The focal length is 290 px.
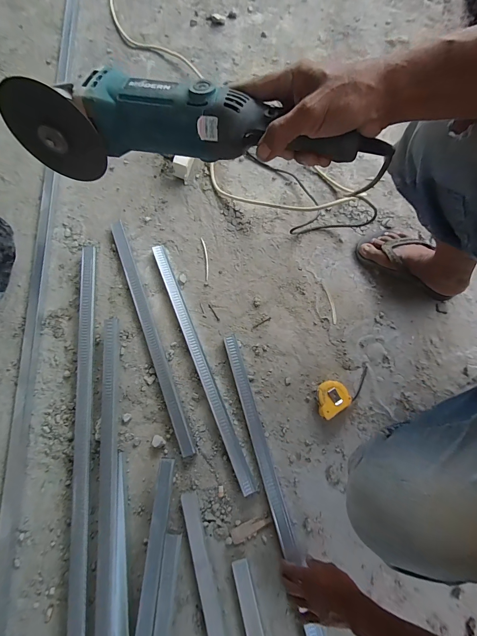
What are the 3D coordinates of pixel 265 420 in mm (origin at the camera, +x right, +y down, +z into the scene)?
(59, 226, 643)

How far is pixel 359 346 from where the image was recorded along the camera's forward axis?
665 mm

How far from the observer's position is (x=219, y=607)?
56.1cm

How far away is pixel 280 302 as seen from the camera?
0.704m

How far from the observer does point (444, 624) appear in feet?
1.755

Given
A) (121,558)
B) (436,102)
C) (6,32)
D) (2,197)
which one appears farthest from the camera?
(6,32)

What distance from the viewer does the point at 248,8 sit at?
92.9cm

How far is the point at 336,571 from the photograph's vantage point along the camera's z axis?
50.1cm

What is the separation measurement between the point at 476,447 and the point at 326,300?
0.451 m

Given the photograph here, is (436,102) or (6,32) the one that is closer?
(436,102)

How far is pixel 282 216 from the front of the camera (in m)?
0.751

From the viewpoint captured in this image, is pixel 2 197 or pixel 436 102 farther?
pixel 2 197

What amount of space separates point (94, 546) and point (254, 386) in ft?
1.506

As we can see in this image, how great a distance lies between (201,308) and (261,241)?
0.230 m

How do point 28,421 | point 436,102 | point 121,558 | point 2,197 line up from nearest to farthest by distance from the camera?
point 436,102 → point 121,558 → point 28,421 → point 2,197

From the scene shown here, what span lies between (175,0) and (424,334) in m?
1.276

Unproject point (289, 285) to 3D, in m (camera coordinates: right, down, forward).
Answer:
(0.124, -0.078, 0.711)

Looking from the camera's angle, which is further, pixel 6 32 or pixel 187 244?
pixel 6 32

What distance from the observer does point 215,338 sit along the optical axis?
2.272 ft

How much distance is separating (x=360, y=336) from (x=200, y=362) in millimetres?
374

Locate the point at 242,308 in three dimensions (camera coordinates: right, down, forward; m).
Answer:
(0.009, -0.024, 0.703)

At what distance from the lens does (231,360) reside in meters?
0.659

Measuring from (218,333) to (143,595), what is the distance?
52.6 centimetres
